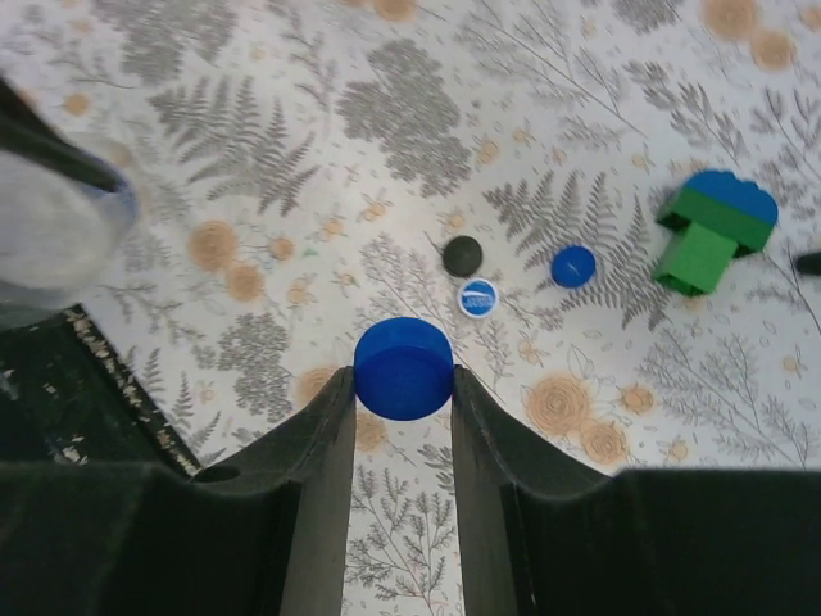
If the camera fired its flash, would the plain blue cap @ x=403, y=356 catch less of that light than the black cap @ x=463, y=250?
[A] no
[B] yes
A

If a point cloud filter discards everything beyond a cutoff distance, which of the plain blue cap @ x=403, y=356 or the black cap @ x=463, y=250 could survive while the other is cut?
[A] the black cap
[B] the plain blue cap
B

